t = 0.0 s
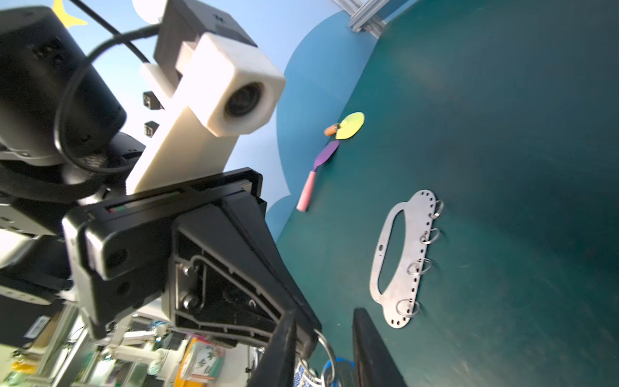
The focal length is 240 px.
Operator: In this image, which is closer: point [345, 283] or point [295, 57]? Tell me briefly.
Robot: Point [345, 283] is closest.
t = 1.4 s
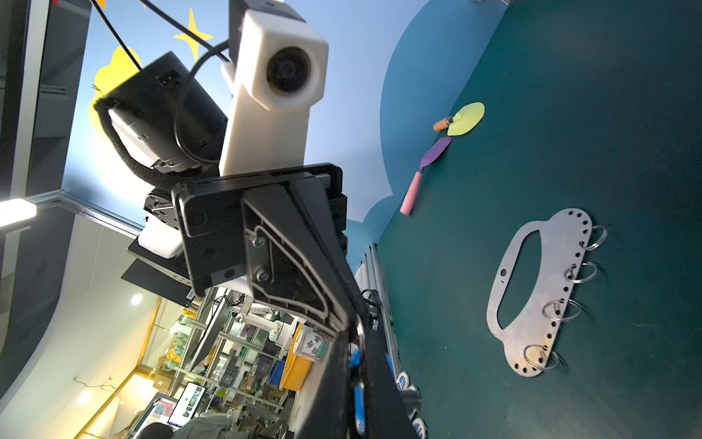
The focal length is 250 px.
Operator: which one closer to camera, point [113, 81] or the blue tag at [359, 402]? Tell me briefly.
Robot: The blue tag at [359, 402] is closest.
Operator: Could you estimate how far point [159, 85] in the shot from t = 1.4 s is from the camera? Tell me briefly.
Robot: The camera is 15.8 centimeters from point [159, 85] in the shot from t = 1.4 s.
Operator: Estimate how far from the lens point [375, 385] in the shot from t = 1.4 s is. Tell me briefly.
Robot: 6.7 centimeters or so.
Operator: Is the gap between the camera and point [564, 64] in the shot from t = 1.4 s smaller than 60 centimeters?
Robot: Yes.
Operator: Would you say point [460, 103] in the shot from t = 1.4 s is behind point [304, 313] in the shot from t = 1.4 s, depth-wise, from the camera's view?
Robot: Yes.
